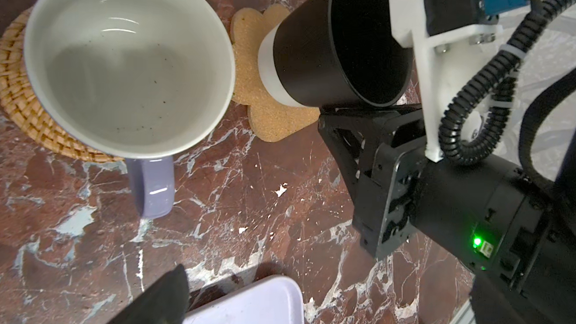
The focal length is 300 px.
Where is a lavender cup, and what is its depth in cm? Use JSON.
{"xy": [128, 58], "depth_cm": 20.9}
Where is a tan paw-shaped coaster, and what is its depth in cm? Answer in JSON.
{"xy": [274, 123], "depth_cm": 28.9}
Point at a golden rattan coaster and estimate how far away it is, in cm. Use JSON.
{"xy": [17, 94], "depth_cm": 17.3}
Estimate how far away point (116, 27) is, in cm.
19.8
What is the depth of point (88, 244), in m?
0.20
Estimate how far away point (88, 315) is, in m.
0.20
